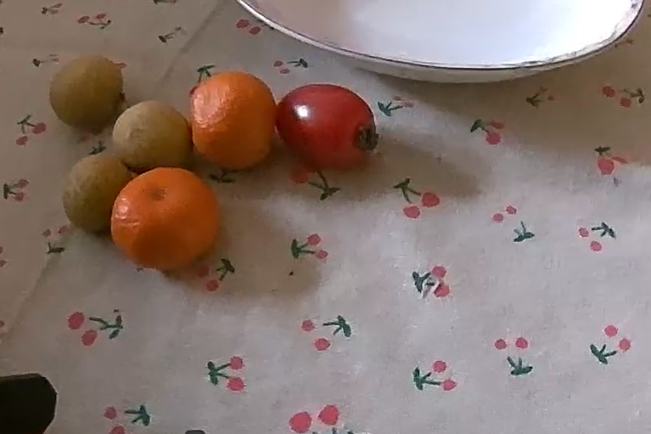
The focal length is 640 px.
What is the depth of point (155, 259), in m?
0.197
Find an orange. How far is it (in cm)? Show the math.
Location: (165, 215)
Edge pixels: (128, 256), (203, 181)
Size in pixels = sqrt((203 - 128)^2 + (256 - 181)^2) = 106 px
Actual size: about 3.4 cm
Distance = focal length * actual size / size in pixels = 640 * 3.4 / 106 = 20.5 cm
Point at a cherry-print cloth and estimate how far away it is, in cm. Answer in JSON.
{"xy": [641, 276], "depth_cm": 18.7}
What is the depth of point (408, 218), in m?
0.208
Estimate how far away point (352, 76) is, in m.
0.241
